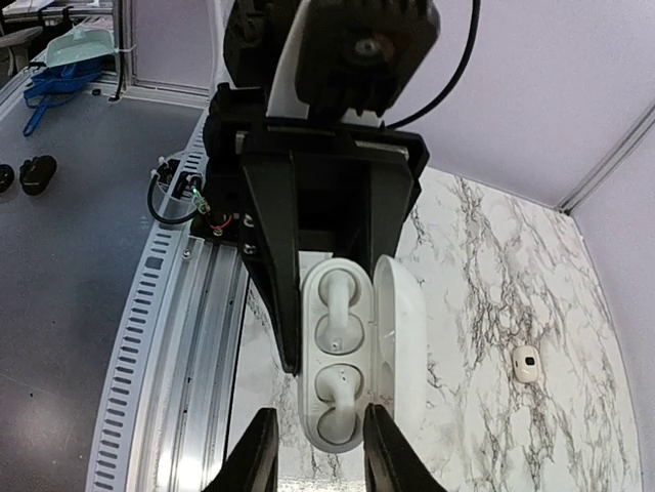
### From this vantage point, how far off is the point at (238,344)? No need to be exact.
35 cm

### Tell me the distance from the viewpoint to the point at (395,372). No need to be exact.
9 cm

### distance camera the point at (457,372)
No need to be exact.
39 cm

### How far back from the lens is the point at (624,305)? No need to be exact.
53 cm

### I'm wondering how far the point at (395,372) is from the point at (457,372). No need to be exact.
36 cm

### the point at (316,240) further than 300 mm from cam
no

